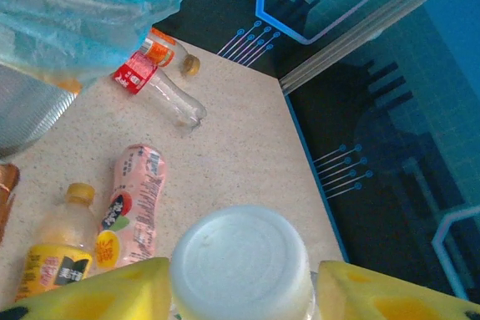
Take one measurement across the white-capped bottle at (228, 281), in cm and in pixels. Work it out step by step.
Actual size ≈ 3.3 cm
Opposite edges: (171, 281), (310, 281)
Size in the image = 310 − 171 = 139 px
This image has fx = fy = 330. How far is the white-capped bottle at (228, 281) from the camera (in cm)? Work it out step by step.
Depth = focal length × actual size ÷ size in the image = 330 × 3.3 ÷ 139 = 7.8 cm
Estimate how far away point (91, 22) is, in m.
0.190
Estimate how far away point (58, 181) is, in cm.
40.7
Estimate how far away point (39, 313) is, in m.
0.061
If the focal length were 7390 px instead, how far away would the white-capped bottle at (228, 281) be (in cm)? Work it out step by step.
Depth = focal length × actual size ÷ size in the image = 7390 × 3.3 ÷ 139 = 175.4 cm
